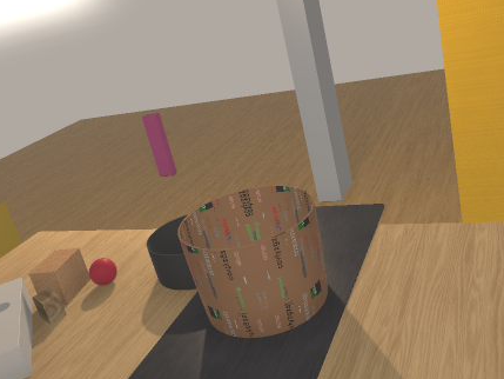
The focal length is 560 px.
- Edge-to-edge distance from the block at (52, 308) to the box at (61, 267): 0.7 cm
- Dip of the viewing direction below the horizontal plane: 21°
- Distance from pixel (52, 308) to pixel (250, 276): 34.8 cm
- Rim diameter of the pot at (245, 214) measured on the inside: 16.8 cm
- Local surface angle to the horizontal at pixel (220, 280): 87°
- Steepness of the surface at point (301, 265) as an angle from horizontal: 87°
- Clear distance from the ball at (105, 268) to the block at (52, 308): 6.0 cm
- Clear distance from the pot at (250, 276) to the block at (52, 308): 22.5 cm
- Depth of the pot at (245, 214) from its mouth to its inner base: 12.0 cm
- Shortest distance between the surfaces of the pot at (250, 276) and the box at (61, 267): 23.9 cm
